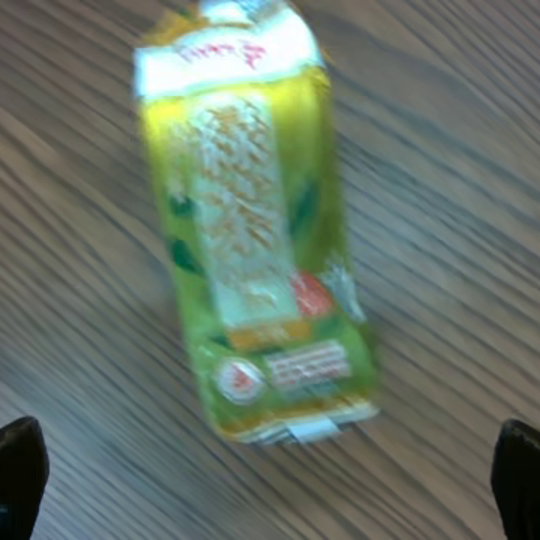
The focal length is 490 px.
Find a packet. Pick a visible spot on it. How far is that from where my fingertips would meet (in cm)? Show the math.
Where the fingertips would meet: at (266, 446), depth ~ 9.5 cm
Packet: at (233, 89), depth ~ 14.8 cm
Ahead = object depth - fingertip depth = 14.8 - 9.5 = 5.3 cm
Right of the fingertips ~ -1.0 cm
Down from the fingertips ~ -8.9 cm
Distance = sqrt(ahead**2 + right**2 + down**2) = sqrt(5.3**2 + (-1.0)**2 + (-8.9)**2) = 10.4 cm
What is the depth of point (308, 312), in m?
0.147
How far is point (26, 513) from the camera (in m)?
0.088
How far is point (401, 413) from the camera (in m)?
0.192
